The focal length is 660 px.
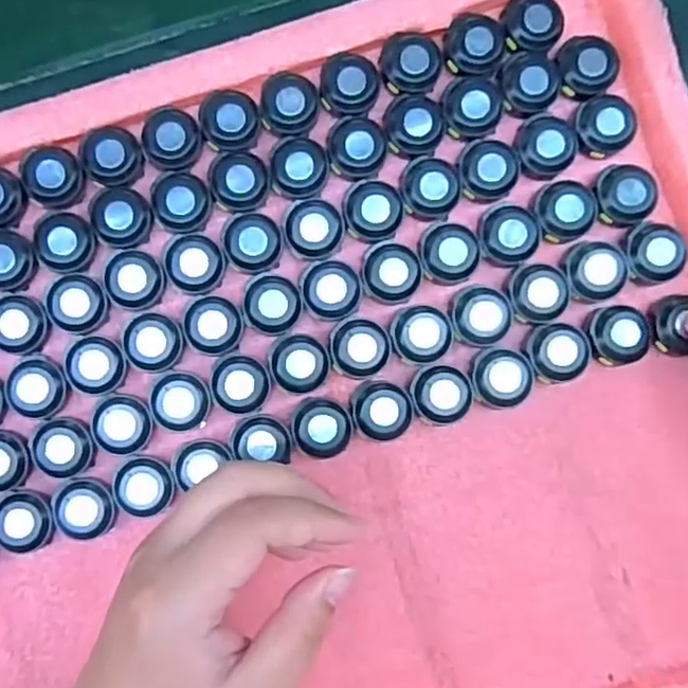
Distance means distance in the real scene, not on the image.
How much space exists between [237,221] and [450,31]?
143 mm

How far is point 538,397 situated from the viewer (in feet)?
1.133

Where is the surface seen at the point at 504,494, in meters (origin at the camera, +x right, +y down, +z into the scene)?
(0.078, 0.076, 0.340)

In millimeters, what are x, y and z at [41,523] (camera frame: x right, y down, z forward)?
(-146, 86, 300)

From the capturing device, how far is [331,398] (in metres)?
0.330

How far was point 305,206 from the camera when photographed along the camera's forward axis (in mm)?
329

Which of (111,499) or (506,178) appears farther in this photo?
(506,178)

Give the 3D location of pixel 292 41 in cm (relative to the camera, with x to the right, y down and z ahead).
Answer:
(-2.7, -14.9, 33.2)

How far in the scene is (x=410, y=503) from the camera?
334 millimetres

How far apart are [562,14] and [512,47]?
3.2 centimetres

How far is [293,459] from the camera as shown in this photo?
1.073 feet

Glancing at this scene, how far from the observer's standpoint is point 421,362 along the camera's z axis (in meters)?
0.335

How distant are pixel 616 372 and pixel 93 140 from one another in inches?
11.15

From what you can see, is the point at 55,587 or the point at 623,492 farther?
the point at 623,492

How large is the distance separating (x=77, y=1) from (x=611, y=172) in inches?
12.18

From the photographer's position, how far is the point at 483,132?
1.140 feet

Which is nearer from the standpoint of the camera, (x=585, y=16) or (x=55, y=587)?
(x=55, y=587)

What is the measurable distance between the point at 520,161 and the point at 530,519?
0.582ft

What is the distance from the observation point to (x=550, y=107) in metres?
0.358

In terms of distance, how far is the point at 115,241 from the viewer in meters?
0.313

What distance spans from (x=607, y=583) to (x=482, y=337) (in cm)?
13.8
